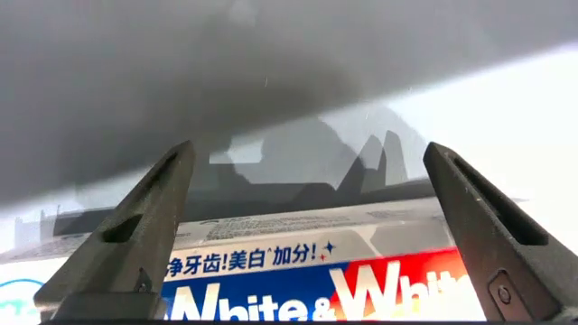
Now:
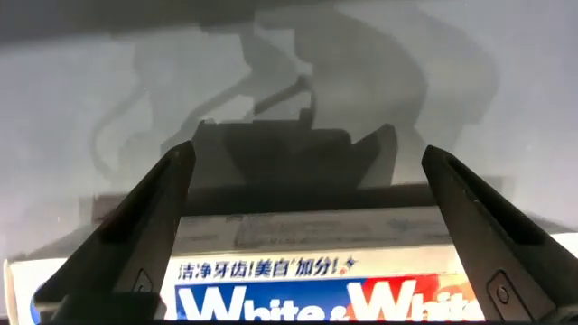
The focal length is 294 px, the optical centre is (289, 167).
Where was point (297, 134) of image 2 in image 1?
hidden
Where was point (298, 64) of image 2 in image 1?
[221, 191]
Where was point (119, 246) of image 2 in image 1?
on the gripper
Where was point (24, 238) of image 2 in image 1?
out of view
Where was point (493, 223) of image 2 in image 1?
on the gripper
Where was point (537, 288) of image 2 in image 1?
on the gripper
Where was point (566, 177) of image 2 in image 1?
hidden
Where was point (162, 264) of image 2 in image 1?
on the gripper
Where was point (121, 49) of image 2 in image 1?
[32, 207]
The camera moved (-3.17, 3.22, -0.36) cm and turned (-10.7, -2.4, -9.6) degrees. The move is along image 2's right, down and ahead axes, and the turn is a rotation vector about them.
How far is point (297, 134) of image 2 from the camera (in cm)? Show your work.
In image 1: hidden, so can't triangulate
Depth ~ 15.9 cm
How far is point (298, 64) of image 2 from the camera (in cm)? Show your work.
In image 1: (221, 191)
Lens distortion: small
Without the rotation = (221, 191) rotated by (10.7, 2.4, 9.6) degrees = (235, 126)
Disparity in x = 235 - 298 = -63 px
Pixels from centre = 235 - 289 = -54 px
Depth = (focal length * move right - pixels from centre * move ahead) / disparity = (294 * (-3.17) - (-54) * (-0.36)) / (-63) = (-931.98 - 19.44) / (-63) = -951.42 / (-63) = 15.1 cm
